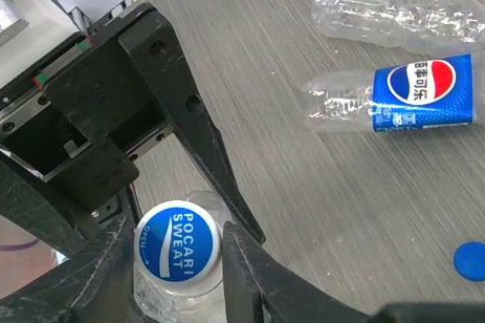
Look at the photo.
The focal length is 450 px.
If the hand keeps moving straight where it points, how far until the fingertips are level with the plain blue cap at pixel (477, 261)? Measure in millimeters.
92

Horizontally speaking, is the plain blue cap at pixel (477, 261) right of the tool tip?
Yes

